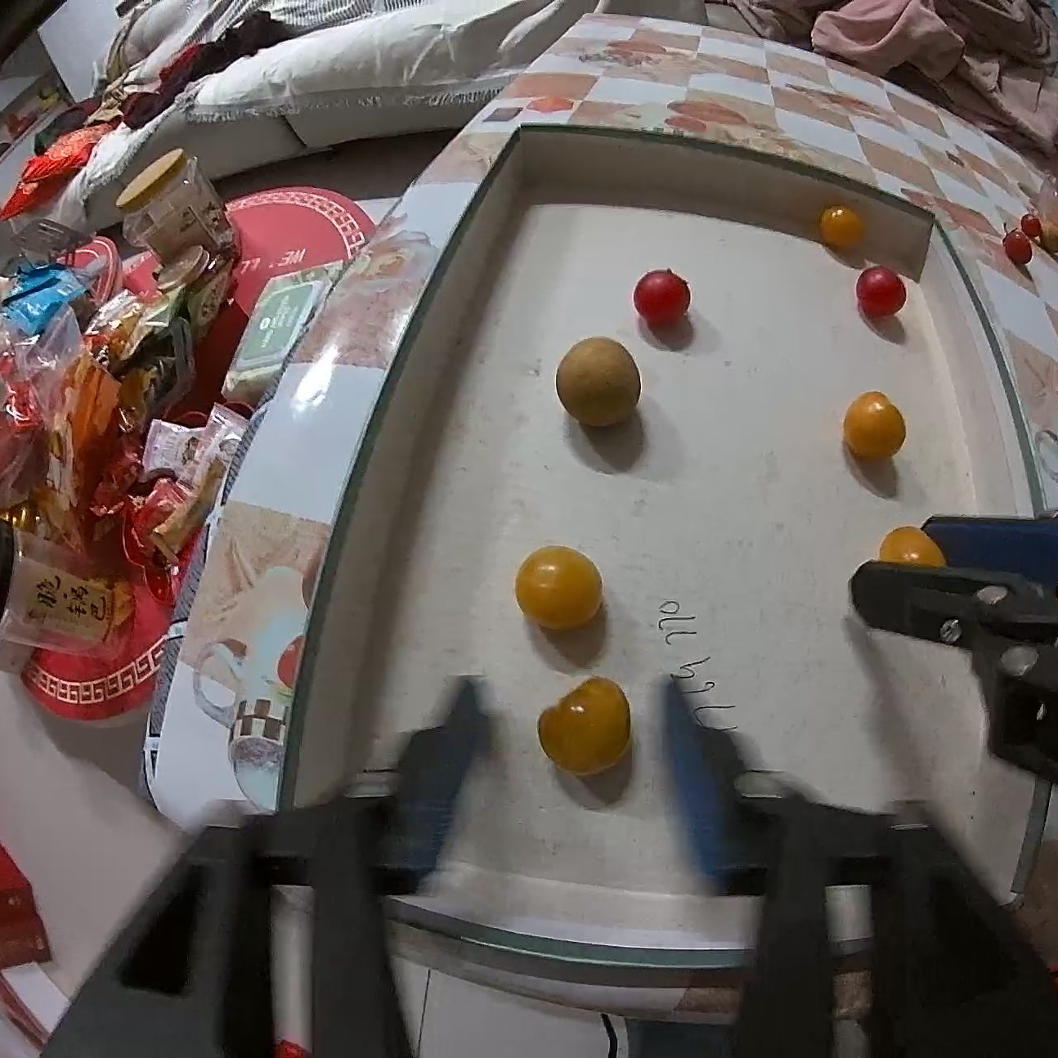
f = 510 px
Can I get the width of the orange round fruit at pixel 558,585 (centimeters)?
2.1 cm.
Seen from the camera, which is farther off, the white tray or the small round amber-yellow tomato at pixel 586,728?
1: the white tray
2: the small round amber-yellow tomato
1
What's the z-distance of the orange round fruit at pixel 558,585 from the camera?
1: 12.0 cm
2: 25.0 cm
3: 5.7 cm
1
